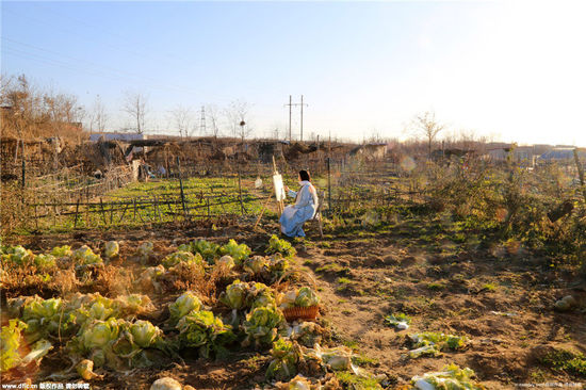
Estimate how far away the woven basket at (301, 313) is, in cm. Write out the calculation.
Edges: (282, 313), (319, 312)
Real span ~ 34.1 cm
Apparent span = sqrt((319 - 282)**2 + (313 - 312)**2) = 37 px
Focal length ~ 360 px
Distance = focal length * real span / apparent span = 360 * 34.1 / 37 = 331.8 cm
